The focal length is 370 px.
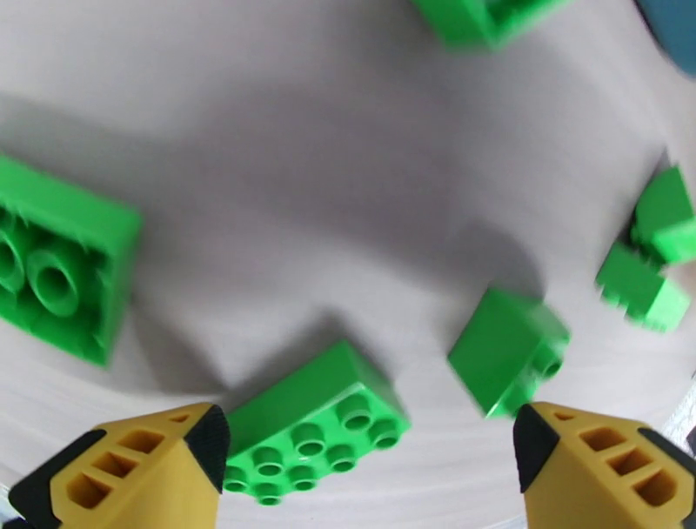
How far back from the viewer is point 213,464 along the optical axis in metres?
0.08

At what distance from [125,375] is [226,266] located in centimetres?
5.1

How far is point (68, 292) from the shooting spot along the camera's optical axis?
0.06m

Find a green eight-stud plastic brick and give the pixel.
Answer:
[318,422]

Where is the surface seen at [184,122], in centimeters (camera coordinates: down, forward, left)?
(-2.9, 6.7, 3.7)

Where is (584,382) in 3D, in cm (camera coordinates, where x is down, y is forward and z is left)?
(7.2, 17.2, -13.2)

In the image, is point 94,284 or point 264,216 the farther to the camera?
point 264,216

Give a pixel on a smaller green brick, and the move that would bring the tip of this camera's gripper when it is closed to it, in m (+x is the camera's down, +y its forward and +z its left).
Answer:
(505,357), offset (-0.019, 0.010, -0.042)

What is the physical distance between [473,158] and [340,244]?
4.1cm

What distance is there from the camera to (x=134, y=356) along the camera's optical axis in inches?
3.42

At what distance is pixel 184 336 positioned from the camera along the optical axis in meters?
0.09

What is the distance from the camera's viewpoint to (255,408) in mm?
99

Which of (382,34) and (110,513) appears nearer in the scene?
(110,513)

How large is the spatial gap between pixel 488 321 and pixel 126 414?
12.5cm

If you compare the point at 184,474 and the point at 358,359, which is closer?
the point at 184,474

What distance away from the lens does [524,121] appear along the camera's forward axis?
9.0cm

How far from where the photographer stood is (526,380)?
0.10 m

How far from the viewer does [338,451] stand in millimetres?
97

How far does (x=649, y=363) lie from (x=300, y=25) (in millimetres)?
324
